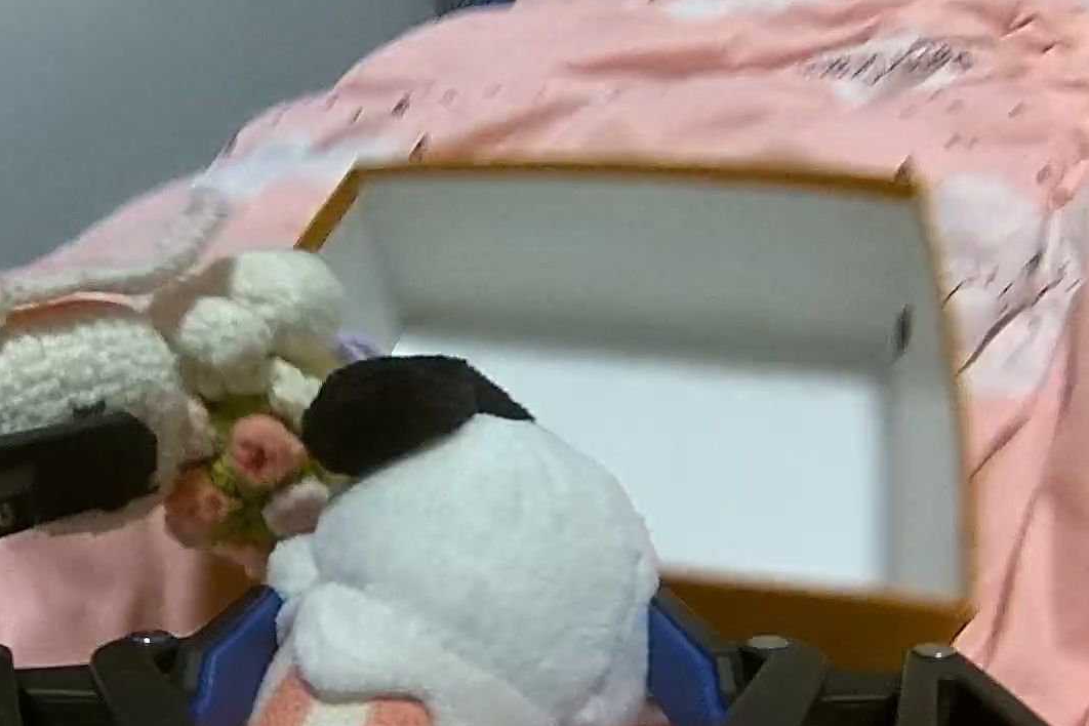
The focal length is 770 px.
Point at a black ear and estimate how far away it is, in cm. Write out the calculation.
Pixel: (373, 410)
Edge pixels: (303, 437), (483, 377)
Size in the image = √((483 - 303)² + (437 - 377)²) = 190 px
Real size ≈ 3.3 cm
Distance from the camera = focal length × real size / size in the image = 770 × 3.3 / 190 = 13.4 cm
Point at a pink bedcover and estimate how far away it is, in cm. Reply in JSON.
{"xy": [1080, 198], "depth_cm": 35.3}
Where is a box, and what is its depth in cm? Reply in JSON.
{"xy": [738, 336], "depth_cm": 40.5}
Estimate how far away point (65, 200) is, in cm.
121.4
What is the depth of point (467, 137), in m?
0.546
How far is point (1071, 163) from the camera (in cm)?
39.9
